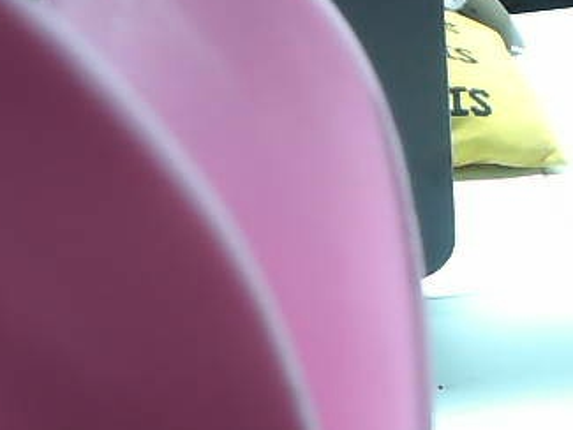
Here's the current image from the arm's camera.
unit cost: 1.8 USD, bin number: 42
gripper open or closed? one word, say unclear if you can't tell Unclear
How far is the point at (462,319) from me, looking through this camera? 0.544 metres.
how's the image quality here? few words Blurry up close, background overexposed
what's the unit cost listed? The unit cost is 1.8 USD.
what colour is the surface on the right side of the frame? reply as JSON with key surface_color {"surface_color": "white"}
